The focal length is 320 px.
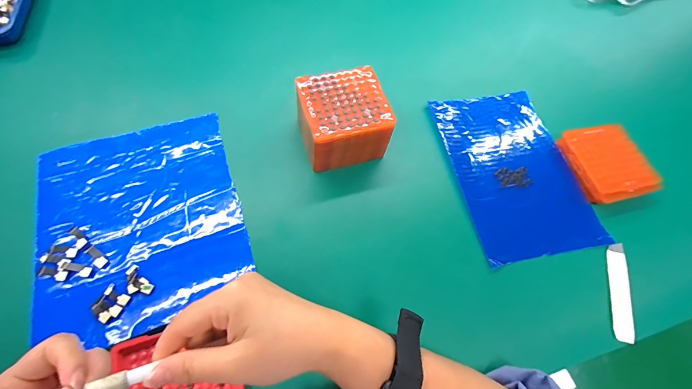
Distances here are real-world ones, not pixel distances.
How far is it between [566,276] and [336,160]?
27.5 centimetres

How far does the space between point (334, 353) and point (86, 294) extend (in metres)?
0.25

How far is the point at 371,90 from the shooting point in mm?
350

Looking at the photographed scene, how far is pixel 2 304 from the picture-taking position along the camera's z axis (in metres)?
0.32

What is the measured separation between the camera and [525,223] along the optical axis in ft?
1.20

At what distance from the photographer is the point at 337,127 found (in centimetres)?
32.4

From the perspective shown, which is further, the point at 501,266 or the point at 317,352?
the point at 501,266

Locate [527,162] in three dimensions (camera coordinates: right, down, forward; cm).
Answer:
(22.4, -4.0, 39.7)

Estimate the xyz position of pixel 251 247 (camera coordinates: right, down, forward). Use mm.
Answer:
(-95, 53, 326)

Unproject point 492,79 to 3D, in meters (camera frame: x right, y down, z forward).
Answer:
(0.214, -0.168, 0.472)

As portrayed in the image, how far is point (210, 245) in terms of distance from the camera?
32.6 cm

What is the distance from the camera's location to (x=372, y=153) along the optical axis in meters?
0.37

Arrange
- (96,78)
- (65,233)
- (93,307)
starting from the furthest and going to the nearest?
1. (96,78)
2. (65,233)
3. (93,307)

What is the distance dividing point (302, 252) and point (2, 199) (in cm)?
64.5

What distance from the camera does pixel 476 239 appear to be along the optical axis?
35.1cm

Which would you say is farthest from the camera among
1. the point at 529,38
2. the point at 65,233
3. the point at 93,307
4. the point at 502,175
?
the point at 529,38

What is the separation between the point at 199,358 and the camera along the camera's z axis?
0.635ft

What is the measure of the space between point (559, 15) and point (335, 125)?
48.1 cm

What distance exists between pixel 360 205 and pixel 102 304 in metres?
0.26

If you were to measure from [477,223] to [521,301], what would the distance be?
89 millimetres

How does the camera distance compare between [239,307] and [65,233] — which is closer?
[239,307]

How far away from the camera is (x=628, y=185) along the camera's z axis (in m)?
0.37

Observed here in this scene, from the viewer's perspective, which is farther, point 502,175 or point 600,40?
point 600,40
